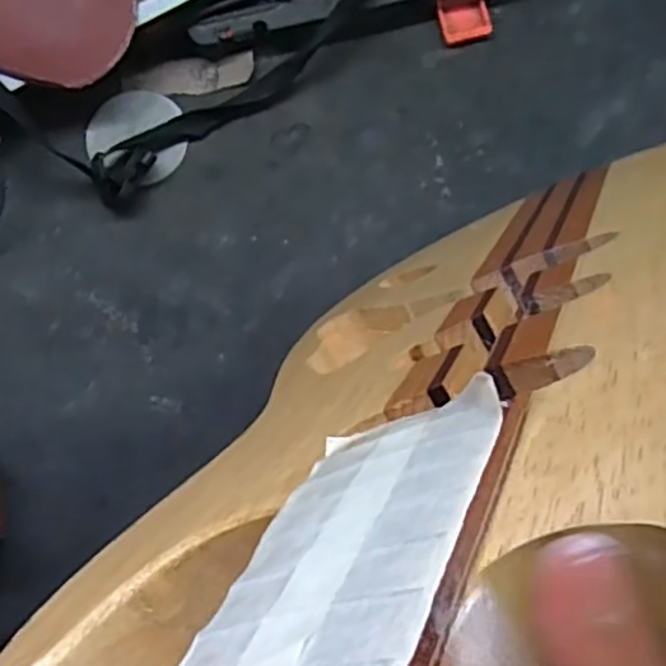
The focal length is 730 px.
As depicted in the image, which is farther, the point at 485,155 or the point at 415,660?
the point at 485,155

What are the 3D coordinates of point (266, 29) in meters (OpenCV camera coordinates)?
(-0.048, -0.219, 0.528)

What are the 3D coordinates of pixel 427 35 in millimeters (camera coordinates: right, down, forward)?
(70, -223, 547)

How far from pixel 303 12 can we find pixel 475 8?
0.13 m

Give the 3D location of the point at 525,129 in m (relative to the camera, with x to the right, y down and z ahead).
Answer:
(0.143, -0.151, 0.544)

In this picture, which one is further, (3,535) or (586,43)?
(586,43)

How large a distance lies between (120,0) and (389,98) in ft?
0.65

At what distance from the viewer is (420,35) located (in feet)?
1.80

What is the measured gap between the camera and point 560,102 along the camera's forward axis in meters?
0.55

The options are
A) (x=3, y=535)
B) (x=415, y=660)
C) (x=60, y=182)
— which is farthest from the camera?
(x=60, y=182)

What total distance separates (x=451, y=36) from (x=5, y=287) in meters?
0.37

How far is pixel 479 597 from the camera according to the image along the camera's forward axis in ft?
0.42

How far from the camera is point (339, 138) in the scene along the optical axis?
537mm

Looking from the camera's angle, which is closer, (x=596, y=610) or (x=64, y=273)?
(x=596, y=610)

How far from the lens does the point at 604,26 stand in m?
0.56

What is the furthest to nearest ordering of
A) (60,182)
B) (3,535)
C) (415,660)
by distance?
(60,182)
(3,535)
(415,660)

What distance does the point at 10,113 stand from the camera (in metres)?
0.49

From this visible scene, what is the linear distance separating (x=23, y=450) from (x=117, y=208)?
181 mm

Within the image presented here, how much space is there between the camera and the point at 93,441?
49.7 centimetres

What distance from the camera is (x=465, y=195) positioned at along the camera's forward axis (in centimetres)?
53.3

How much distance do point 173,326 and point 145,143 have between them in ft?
0.45

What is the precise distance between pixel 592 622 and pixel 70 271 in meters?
0.47

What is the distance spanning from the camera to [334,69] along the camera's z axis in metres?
0.54
